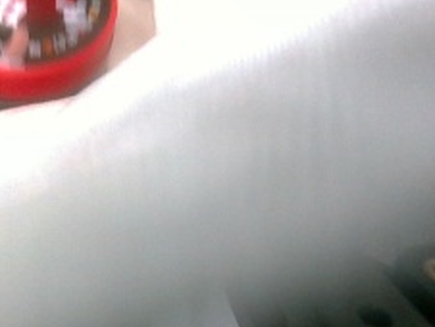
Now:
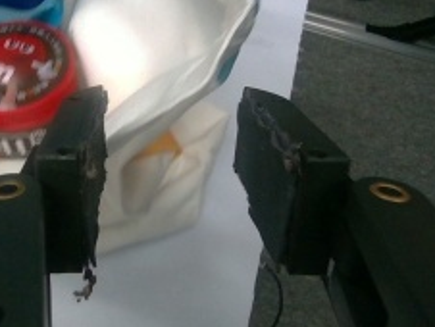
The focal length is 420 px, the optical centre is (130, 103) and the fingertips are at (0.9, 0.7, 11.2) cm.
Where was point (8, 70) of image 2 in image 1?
[17, 4]
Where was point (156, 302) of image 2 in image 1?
out of view
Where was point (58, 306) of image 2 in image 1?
out of view
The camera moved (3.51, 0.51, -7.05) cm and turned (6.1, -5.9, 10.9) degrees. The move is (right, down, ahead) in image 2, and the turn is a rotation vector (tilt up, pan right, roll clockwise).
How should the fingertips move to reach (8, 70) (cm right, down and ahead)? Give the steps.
Match in image 1: (17, 4)
Lens distortion: small
Corrected for the turn = (17, 4) rotated by (-6.1, 5.9, -10.9) degrees = (52, 70)
Parallax in x = 52 − 8 = 44 px
Pixels from centre = 52 − 130 = -78 px
Depth = (focal length × move right − pixels from centre × move ahead) ÷ parallax = (420 × 3.51 − (-78) × (-7.05)) ÷ 44 = (1474.2 − 549.9) ÷ 44 = 924.3 ÷ 44 = 21.0 cm
Right of the camera = (x − centre x) × depth ÷ focal length = (8 − 130) × 21.0 ÷ 420 = -6.1 cm
Down from the camera = (y − centre y) × depth ÷ focal length = (70 − 103) × 21.0 ÷ 420 = -1.6 cm
Offset = (right, down, depth) − fingertips = (-6.1, -1.6, 21.0) − (0.9, 0.7, 11.2) = (-7.0, -2.3, 9.8) cm
Is that point where the fingertips would close? no
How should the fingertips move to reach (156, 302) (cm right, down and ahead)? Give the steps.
Match in image 1: out of view, so can't triangulate
Estimated depth ≈ 21.6 cm
Right of the camera ≈ 1.4 cm
Down from the camera ≈ 10.4 cm
Offset = (right, down, depth) − fingertips = (1.4, 10.4, 21.6) − (0.9, 0.7, 11.2) = (0.5, 9.7, 10.4) cm
Is that point where the fingertips would close? no
